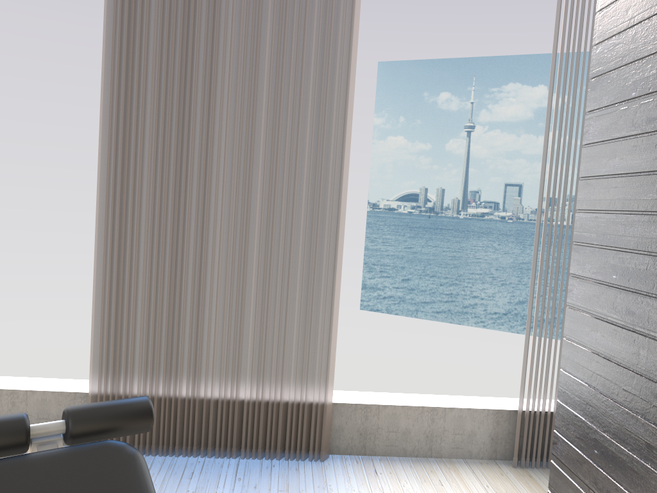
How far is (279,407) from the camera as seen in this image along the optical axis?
2.71m

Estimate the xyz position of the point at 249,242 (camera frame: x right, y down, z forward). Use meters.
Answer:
(-0.36, -0.02, 2.62)

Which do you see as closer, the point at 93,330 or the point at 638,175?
the point at 638,175

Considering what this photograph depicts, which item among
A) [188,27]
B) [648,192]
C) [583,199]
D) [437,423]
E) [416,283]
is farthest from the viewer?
[416,283]

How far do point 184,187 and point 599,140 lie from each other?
172cm

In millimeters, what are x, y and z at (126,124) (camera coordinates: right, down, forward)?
(-903, -546, 2539)

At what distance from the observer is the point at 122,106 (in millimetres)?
2516

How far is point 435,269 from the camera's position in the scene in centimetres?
3225

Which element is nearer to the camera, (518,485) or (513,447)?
(518,485)

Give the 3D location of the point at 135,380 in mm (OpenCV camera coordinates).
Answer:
(-892, 619, 2633)

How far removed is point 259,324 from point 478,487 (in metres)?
1.23

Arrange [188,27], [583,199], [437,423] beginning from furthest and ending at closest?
[437,423], [188,27], [583,199]

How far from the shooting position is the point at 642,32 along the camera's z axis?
6.17 feet

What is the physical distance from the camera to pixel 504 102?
30.3 m

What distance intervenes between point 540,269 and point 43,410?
96.2 inches

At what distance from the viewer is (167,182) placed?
2.55m

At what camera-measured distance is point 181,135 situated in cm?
254

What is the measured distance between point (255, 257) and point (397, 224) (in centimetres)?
3087

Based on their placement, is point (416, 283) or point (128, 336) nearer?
point (128, 336)

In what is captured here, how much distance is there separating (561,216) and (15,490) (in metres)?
2.44

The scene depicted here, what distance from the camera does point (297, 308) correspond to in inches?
104

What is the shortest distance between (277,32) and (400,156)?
102ft

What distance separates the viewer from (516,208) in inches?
1191
